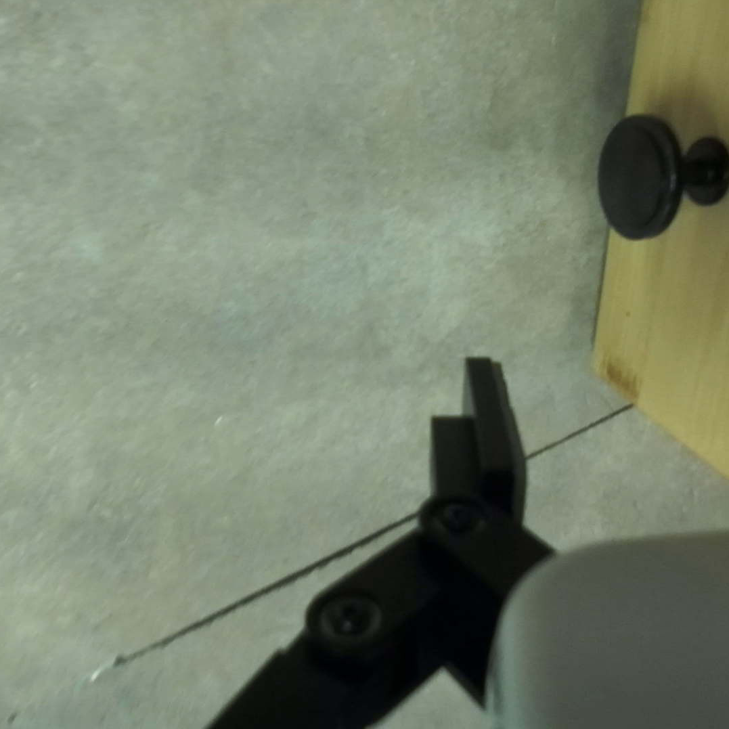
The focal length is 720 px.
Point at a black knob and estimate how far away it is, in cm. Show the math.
Location: (646, 174)
Edge pixels: (600, 162), (714, 203)
Size in pixels = √((714 − 600)² + (203 − 162)²) = 121 px
Actual size ≈ 3.1 cm
Distance = focal length × actual size / size in pixels = 720 × 3.1 / 121 = 18.4 cm
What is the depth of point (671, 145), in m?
0.17
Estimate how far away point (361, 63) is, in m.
0.19
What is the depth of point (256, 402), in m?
0.23
